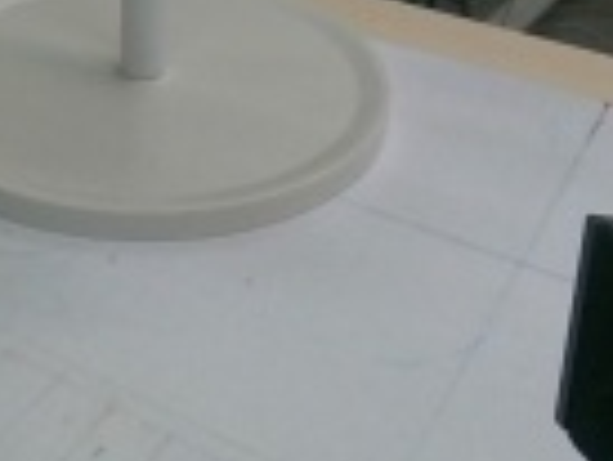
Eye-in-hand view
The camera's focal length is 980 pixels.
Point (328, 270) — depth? around 13.3 inches
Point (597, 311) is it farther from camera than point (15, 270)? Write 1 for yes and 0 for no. 0
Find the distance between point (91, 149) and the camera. around 14.2 inches
